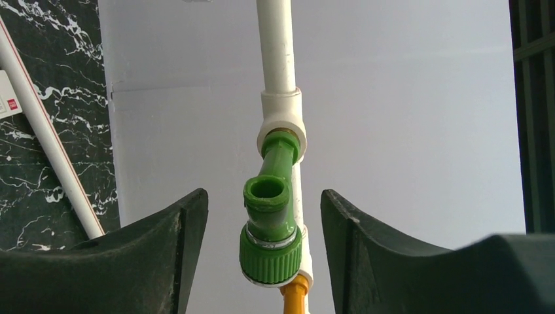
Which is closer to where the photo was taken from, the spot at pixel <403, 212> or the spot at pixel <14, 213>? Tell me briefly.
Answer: I'd say the spot at pixel <14, 213>.
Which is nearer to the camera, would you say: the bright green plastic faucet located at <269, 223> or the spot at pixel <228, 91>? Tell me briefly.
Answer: Closer: the bright green plastic faucet located at <269, 223>
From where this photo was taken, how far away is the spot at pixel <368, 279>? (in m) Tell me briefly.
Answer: 0.074 m or so.
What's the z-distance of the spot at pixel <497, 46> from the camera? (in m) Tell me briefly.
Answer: Looks like 0.678 m.
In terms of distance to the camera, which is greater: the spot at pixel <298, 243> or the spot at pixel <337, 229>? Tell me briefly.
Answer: The spot at pixel <298, 243> is further away.
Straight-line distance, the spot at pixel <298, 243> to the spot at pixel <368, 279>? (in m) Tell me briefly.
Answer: My estimate is 0.095 m.
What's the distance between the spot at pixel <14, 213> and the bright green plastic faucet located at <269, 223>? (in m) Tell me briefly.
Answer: Just about 0.437 m.
